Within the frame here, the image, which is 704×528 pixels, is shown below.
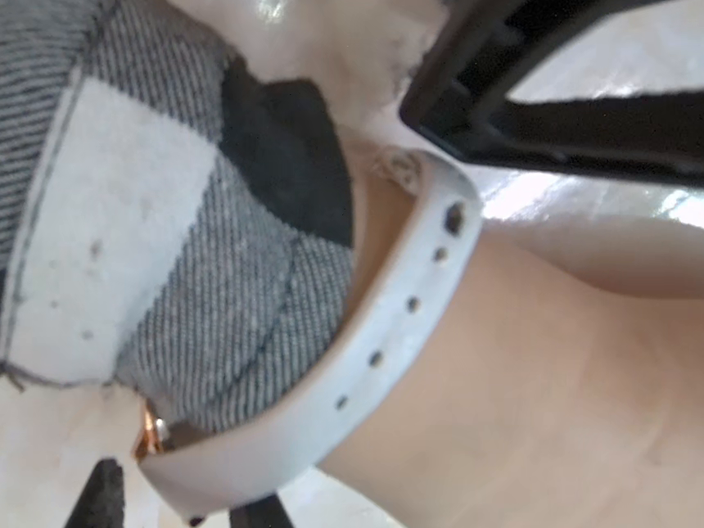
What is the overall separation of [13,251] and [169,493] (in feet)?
0.142

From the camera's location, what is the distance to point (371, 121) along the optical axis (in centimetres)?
11.1

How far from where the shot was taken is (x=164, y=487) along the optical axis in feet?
0.261

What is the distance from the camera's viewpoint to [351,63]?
4.22 inches

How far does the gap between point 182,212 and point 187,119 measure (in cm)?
1.0

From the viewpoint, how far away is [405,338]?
77mm

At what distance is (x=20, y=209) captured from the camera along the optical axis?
0.166ft

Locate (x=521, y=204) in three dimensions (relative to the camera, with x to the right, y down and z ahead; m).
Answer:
(0.031, -0.012, 0.123)

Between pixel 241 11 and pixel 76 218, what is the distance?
0.202ft

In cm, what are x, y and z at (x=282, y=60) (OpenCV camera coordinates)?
(-1.3, -3.7, 10.4)

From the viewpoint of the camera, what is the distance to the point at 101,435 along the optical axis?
0.121 m

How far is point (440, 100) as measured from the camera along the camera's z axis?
7.9cm

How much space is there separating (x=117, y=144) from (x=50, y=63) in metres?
0.011

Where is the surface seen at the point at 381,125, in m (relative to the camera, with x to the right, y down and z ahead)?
(0.005, -0.026, 0.112)

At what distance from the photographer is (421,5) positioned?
107mm

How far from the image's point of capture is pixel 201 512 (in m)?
0.083
